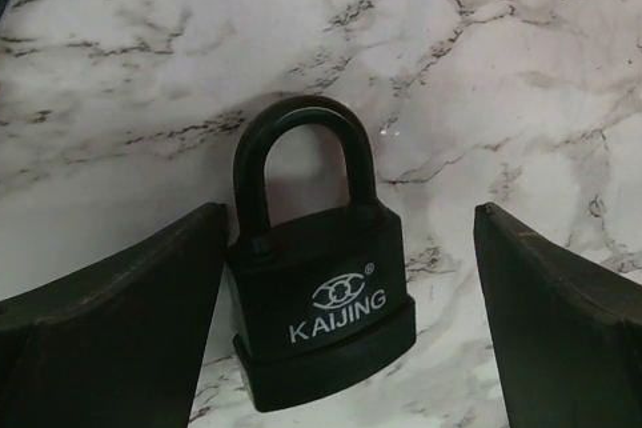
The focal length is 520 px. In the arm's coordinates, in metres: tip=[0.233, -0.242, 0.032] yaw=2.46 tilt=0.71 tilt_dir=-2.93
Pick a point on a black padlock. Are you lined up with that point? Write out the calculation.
Black padlock: pixel (324, 307)
Going straight down, the gripper lands at: (320, 190)
Offset right in the image ≈ -0.011 m
Offset up in the image ≈ -0.023 m
Image right, in the arm's axes = (cos(yaw), sin(yaw)) = (cos(2.46), sin(2.46)) = (-0.777, 0.630)
Image up, in the arm's axes = (-sin(yaw), cos(yaw)) = (-0.630, -0.777)
Move = offset right * image right + offset up * image up = -0.011 * (-0.777, 0.630) + (-0.023) * (-0.630, -0.777) = (0.023, 0.011) m
New position = tip + move = (0.233, -0.242) + (0.023, 0.011) = (0.256, -0.231) m
Length of the move = sqrt(0.023^2 + 0.011^2) = 0.025 m
Lined up (within 0.02 m)? 0.025 >= 0.02, so no
